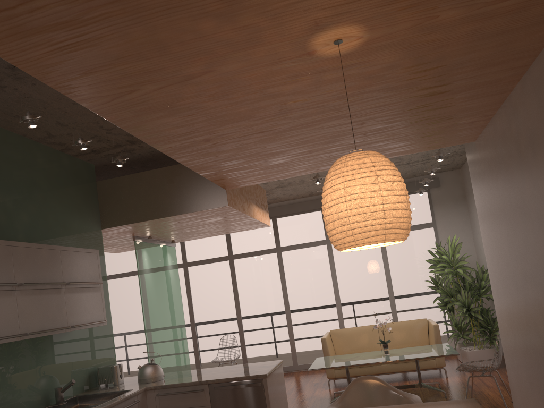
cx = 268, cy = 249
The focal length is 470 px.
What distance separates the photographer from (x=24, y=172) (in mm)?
4355

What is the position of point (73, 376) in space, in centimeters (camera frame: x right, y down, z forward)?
(-190, 124, 457)

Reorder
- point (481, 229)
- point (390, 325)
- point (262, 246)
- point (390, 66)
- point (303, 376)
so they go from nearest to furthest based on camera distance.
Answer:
point (390, 66), point (481, 229), point (390, 325), point (303, 376), point (262, 246)

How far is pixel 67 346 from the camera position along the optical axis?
4.54 metres

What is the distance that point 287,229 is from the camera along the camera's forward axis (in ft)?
31.1

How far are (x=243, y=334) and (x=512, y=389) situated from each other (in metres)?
5.66

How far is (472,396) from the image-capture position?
5.50 m

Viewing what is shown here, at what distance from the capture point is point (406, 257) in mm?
8942

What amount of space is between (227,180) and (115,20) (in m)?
2.84

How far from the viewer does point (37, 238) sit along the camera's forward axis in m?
4.38

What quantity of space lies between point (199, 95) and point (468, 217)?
7315 millimetres

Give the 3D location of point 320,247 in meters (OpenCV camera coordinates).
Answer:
(1.02, -0.04, 9.31)

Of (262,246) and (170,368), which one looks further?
(262,246)

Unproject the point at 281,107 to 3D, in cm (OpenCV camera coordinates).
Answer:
(9, -92, 305)

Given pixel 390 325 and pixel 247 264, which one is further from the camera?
pixel 247 264

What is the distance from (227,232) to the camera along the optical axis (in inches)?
283

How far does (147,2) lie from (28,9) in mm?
440

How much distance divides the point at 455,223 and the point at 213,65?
7.45 metres

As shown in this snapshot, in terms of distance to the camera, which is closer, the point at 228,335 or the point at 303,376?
the point at 303,376

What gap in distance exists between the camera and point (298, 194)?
9.04 meters

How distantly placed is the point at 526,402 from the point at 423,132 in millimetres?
2657

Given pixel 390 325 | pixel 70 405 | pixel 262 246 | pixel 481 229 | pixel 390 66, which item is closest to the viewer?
pixel 390 66

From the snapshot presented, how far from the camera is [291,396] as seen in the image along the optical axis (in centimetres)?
717
